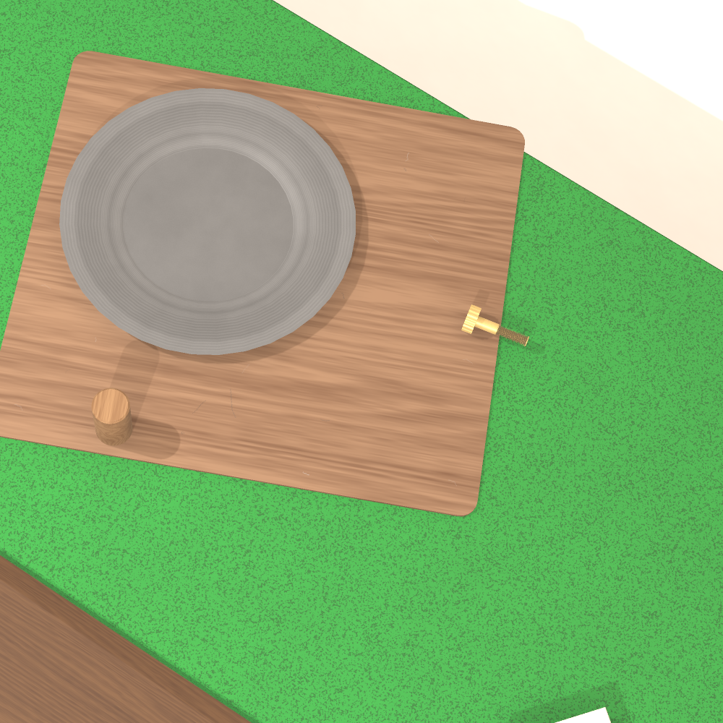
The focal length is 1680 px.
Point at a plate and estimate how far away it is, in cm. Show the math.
Pixel: (207, 221)
Edges: (59, 221), (355, 221)
Size in pixels = 355 - 59 = 296 px
Actual size ~ 25.4 cm
Distance = focal length * actual size / size in pixels = 1680 * 25.4 / 296 = 144.2 cm
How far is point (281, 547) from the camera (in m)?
1.375
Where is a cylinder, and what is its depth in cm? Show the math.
Pixel: (112, 416)
Edges: (93, 419), (130, 414)
Size in pixels = sqrt((130 - 93)**2 + (419 - 414)**2) = 37 px
Actual size ~ 3.0 cm
Distance = focal length * actual size / size in pixels = 1680 * 3.0 / 37 = 136.2 cm
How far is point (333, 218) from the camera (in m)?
1.469
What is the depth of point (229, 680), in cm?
133.2
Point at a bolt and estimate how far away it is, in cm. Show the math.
Pixel: (489, 326)
Edges: (466, 317), (527, 341)
Size in pixels = sqrt((527 - 466)**2 + (341 - 317)**2) = 66 px
Actual size ~ 5.6 cm
Distance = focal length * actual size / size in pixels = 1680 * 5.6 / 66 = 142.5 cm
